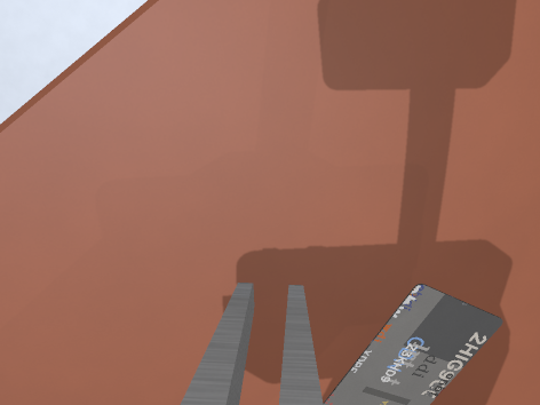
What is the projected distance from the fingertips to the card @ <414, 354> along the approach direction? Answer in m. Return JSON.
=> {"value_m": 0.029}
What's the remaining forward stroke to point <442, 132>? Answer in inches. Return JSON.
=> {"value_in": 1.5}
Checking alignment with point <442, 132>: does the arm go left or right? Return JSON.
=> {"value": "right"}
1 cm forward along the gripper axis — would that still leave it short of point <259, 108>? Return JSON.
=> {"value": true}
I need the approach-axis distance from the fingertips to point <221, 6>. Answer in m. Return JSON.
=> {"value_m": 0.027}
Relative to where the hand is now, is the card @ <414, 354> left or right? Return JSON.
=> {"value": "right"}
